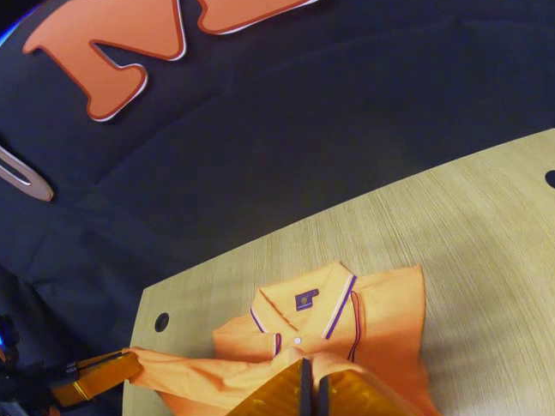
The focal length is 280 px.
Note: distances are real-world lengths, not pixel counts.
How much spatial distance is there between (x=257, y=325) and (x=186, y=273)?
299 millimetres

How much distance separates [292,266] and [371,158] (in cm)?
24.0

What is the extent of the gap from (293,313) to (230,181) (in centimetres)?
25.3

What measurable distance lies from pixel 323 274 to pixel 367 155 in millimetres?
221

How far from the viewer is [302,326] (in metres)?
0.339

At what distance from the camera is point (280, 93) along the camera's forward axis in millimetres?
329

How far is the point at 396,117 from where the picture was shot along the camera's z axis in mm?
353

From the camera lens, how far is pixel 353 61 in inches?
11.42

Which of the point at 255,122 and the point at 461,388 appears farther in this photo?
the point at 255,122

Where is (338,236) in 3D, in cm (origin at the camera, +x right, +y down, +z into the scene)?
(10.1, 5.2, 44.6)

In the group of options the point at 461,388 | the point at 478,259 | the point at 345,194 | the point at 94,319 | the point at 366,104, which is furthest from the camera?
the point at 94,319

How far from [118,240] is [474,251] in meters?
0.667

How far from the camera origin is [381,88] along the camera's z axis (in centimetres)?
31.9

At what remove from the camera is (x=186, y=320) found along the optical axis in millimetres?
483

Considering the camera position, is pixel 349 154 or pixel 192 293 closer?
pixel 349 154

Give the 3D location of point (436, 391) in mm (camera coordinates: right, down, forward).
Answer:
(162, 211, 188)

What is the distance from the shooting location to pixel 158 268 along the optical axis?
0.630 metres

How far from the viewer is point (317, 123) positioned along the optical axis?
36.6cm

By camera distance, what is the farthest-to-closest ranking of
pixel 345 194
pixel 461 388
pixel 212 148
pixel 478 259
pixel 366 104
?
pixel 345 194
pixel 212 148
pixel 366 104
pixel 478 259
pixel 461 388

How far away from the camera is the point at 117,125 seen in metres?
0.339

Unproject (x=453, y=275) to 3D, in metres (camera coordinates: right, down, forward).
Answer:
(0.219, 0.089, 0.283)

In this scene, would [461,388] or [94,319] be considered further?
[94,319]

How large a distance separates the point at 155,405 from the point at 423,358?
18.36 inches
